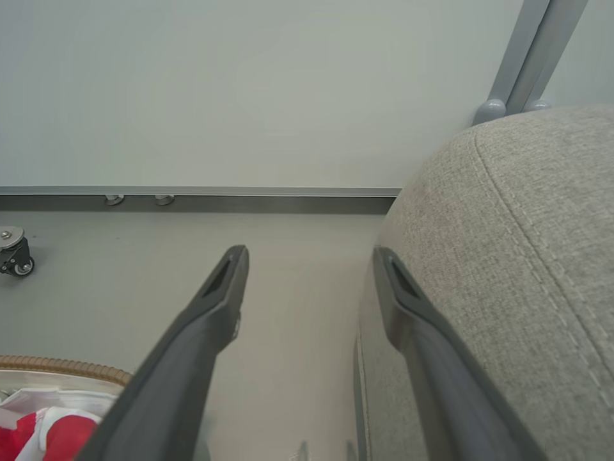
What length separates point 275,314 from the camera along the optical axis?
46.0 cm

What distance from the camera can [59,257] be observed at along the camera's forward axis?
537 millimetres

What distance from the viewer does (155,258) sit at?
53.6cm

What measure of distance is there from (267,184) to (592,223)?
1.526 ft

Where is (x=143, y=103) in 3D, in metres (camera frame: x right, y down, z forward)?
(-0.236, -0.184, 0.441)

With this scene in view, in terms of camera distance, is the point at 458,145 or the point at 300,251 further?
the point at 300,251

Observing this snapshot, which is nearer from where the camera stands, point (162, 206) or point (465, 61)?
point (465, 61)

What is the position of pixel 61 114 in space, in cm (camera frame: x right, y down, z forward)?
(-37.0, -17.5, 45.1)

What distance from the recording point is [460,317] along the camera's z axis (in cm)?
13.9

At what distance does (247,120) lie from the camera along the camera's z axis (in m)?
0.461

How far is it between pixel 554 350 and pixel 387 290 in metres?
0.066

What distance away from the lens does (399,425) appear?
173 millimetres

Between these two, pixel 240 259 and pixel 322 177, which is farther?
pixel 322 177

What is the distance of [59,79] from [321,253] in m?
0.464

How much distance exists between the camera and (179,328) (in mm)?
74

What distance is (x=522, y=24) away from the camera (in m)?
0.371

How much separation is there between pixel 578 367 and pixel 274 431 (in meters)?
0.343

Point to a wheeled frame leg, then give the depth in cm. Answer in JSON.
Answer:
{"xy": [11, 259], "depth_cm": 47.3}
